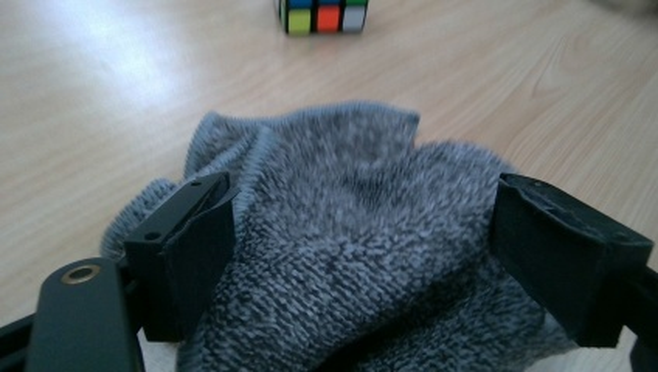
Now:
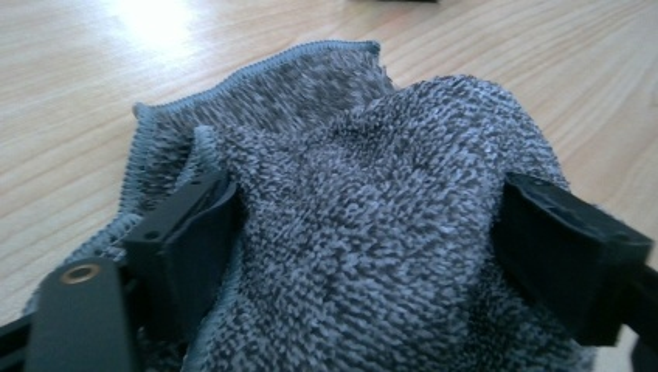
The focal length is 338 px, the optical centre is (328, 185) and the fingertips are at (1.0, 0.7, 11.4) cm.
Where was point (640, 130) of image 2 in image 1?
[522, 114]
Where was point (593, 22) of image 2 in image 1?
[488, 37]
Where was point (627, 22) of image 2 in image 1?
[516, 35]
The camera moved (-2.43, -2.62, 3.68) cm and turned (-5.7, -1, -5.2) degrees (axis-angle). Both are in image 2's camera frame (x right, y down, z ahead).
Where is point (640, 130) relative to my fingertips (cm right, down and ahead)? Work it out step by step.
In image 1: (522, 114)
Lens distortion: small
Corrected for the turn = (522, 114) rotated by (5.7, 1, 5.2) degrees = (542, 96)
Disparity in x = 542 - 640 = -98 px
Pixels from centre = 542 - 328 = 214 px
Depth = (focal length * move right - pixels from centre * move ahead) / disparity = (338 * (-2.43) - 214 * 3.68) / (-98) = (-821.34 - 787.52) / (-98) = -1608.86 / (-98) = 16.4 cm
Right of the camera ≈ 15.3 cm
Down from the camera ≈ -2.7 cm
Offset = (right, down, depth) - fingertips = (15.3, -2.7, 16.4) - (1.0, 0.7, 11.4) = (14.3, -3.4, 5.0) cm
Between the fingers? no
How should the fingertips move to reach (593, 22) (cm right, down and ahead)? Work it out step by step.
In image 1: (488, 37)
Lens distortion: small
Corrected for the turn = (488, 37) rotated by (5.7, 1, 5.2) degrees = (518, 10)
Disparity in x = 518 - 593 = -75 px
Pixels from centre = 518 - 328 = 190 px
Depth = (focal length * move right - pixels from centre * move ahead) / disparity = (338 * (-2.43) - 190 * 3.68) / (-75) = (-821.34 - 699.2) / (-75) = -1520.54 / (-75) = 20.3 cm
Right of the camera ≈ 16.1 cm
Down from the camera ≈ -9.9 cm
Offset = (right, down, depth) - fingertips = (16.1, -9.9, 20.3) - (1.0, 0.7, 11.4) = (15.1, -10.6, 8.9) cm
Between the fingers? no
